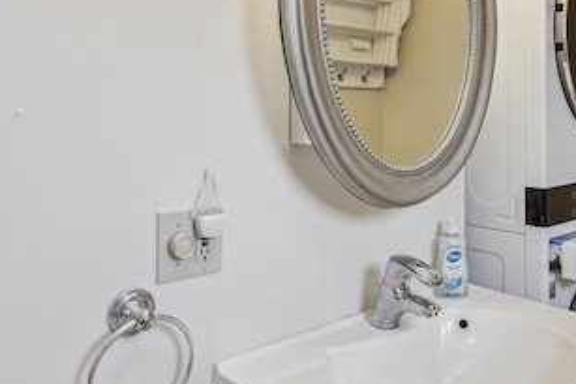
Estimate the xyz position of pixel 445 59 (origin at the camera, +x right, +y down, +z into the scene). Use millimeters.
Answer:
(380, -322, 1293)

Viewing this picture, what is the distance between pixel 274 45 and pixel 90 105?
14.8 inches

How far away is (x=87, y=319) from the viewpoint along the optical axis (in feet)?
3.12

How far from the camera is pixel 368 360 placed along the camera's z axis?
1.16 m

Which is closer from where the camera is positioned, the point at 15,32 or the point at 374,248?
the point at 15,32

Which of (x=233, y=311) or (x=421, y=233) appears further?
(x=421, y=233)

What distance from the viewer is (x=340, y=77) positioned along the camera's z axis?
111 centimetres

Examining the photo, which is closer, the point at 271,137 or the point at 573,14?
the point at 271,137

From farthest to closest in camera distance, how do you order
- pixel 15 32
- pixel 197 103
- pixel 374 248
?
pixel 374 248
pixel 197 103
pixel 15 32

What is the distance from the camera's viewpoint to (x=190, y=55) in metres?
1.01

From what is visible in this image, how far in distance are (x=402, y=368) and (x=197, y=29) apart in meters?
0.81

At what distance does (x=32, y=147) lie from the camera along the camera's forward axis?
88 cm

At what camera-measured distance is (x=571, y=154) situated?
5.00 feet

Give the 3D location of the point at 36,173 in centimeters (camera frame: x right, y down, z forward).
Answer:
(-37, -3, 89)

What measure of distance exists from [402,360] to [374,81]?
0.60 m

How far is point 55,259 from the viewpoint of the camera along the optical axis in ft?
3.00

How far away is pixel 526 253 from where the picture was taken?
1.48 m

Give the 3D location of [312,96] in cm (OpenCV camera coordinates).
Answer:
(5, -18, 103)

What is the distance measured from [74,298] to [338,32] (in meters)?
0.68

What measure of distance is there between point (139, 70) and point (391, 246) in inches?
28.3

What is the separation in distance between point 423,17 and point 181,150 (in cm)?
66

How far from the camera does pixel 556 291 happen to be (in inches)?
59.3

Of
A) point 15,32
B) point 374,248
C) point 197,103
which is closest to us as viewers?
point 15,32
